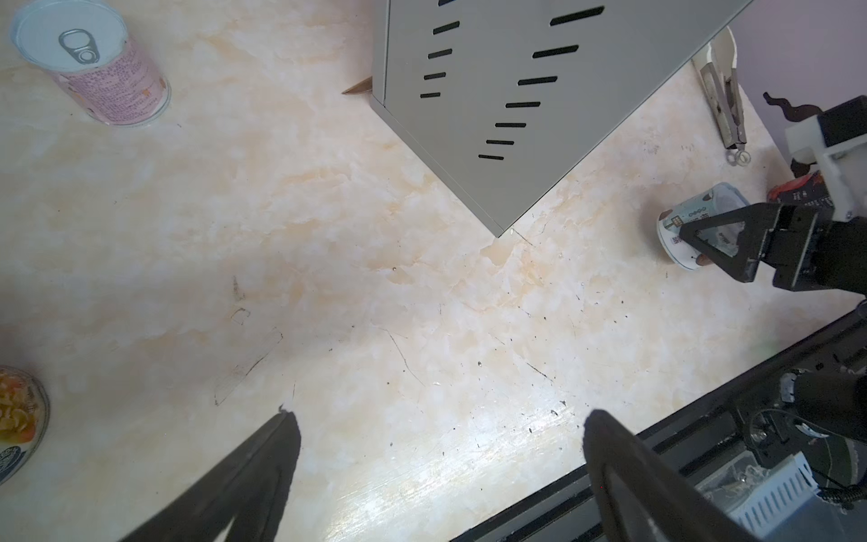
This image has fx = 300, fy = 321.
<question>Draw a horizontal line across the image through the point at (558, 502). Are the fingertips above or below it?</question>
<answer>In the image, the fingertips are above the point at (558, 502).</answer>
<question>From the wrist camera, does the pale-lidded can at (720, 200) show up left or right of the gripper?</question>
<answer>I'm going with right.</answer>
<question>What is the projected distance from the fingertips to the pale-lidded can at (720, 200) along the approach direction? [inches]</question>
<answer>Something like 9.9 in.</answer>
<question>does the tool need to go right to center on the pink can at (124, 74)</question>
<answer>No.</answer>
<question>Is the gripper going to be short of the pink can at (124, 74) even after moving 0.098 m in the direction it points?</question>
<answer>Yes.</answer>
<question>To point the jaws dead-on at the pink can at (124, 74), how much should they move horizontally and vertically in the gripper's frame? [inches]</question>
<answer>The gripper should go 10.6 in left and 4.0 in up.</answer>
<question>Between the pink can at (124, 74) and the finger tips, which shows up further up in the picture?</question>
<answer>In the picture, the pink can at (124, 74) appears further up.</answer>
